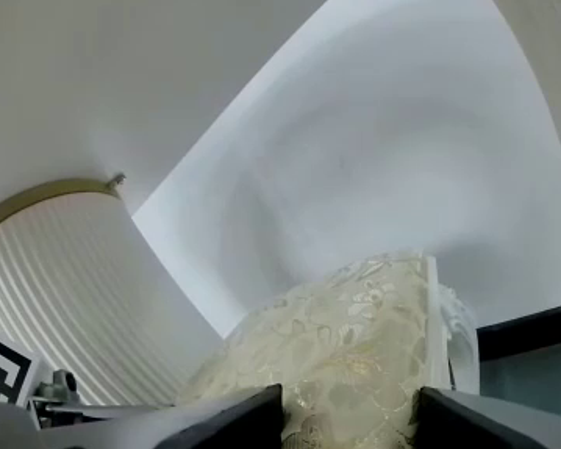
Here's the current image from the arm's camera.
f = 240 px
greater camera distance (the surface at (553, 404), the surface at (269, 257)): the surface at (269, 257)
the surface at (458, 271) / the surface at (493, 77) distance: 32.7 centimetres
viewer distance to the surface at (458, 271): 33.9 centimetres
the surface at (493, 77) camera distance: 23.2 centimetres
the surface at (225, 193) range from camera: 58.5 centimetres
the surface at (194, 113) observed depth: 41.4 centimetres
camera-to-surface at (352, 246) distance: 44.8 centimetres
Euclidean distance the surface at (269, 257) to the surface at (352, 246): 21.5 centimetres
